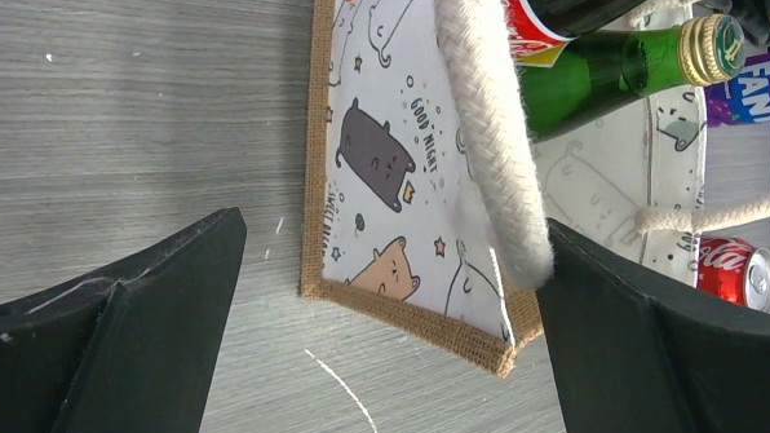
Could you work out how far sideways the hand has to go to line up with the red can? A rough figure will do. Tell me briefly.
26 cm to the right, approximately.

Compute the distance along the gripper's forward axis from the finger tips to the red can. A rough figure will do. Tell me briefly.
Looks like 9 cm.

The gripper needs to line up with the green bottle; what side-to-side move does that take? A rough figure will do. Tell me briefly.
Just about 10 cm to the right.

